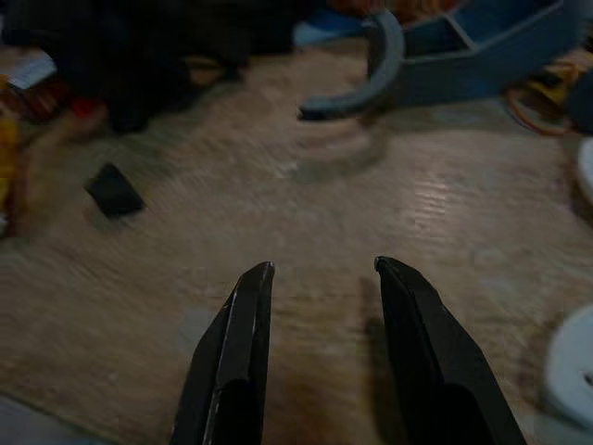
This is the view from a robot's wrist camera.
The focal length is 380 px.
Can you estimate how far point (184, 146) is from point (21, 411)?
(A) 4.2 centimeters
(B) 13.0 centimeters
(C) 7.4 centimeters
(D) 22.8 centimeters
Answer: B
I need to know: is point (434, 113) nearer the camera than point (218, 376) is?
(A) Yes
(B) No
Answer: B
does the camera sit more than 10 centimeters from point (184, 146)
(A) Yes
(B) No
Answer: A
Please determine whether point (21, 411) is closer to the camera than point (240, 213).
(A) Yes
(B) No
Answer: A
